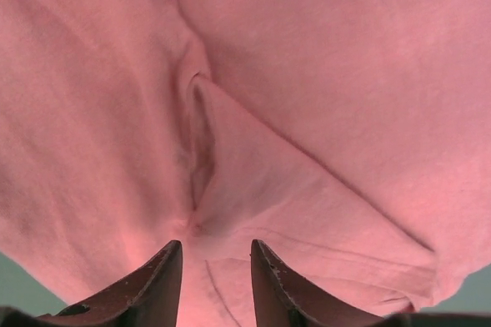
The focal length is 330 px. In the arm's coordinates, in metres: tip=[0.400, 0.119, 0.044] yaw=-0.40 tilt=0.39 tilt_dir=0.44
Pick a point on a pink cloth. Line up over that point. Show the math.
Pink cloth: at (319, 128)
Going straight down, the gripper lands at: (205, 220)
Offset right in the picture ≈ 0.058 m
Offset up in the picture ≈ 0.043 m
Picture right, in the arm's axes = (cos(yaw), sin(yaw)) = (cos(-0.40), sin(-0.40)) = (0.921, -0.389)
Picture up, in the arm's axes = (-sin(yaw), cos(yaw)) = (0.389, 0.921)
Move = offset right × picture right + offset up × picture up = 0.058 × (0.921, -0.389) + 0.043 × (0.389, 0.921) = (0.070, 0.017) m
Goal = tip + move = (0.400, 0.119) + (0.070, 0.017) = (0.470, 0.136) m
Length of the move = √(0.070² + 0.017²) = 0.072 m
Lined up already (within 0.02 m)? 0.072 ≥ 0.02, so no
